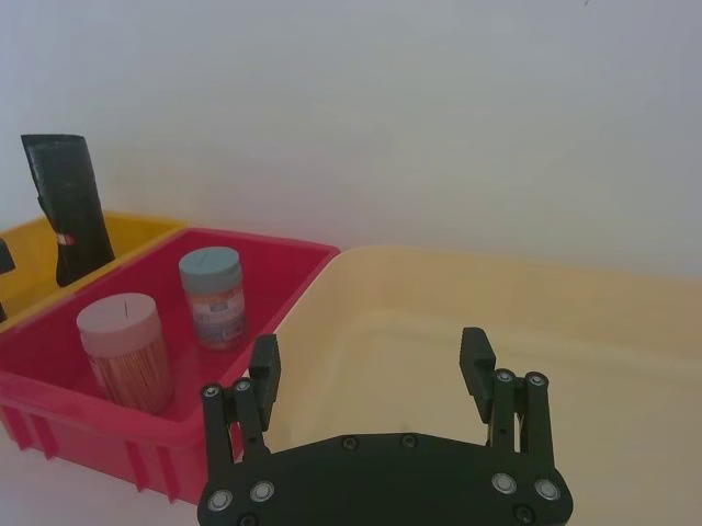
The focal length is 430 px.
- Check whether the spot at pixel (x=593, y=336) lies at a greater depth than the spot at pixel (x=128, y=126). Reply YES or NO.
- NO.
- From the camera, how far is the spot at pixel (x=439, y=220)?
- 40.6 cm.
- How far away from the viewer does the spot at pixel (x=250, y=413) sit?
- 14.0 cm.
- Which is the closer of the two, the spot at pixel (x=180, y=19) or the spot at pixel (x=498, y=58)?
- The spot at pixel (x=498, y=58).
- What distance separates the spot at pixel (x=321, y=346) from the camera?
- 35.5 cm.
